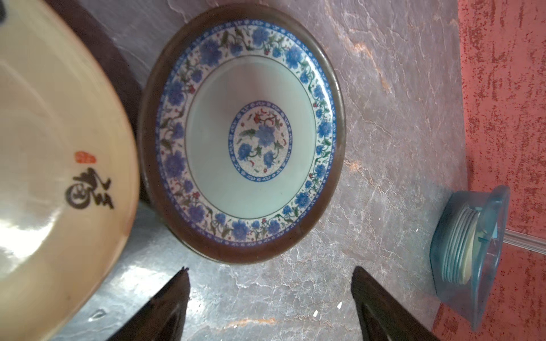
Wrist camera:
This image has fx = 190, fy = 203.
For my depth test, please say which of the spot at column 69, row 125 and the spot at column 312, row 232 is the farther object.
spot at column 312, row 232
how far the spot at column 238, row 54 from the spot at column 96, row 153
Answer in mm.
91
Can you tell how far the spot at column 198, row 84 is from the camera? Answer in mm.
109
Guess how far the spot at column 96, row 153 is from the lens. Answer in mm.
85
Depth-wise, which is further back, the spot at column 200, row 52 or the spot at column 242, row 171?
spot at column 242, row 171
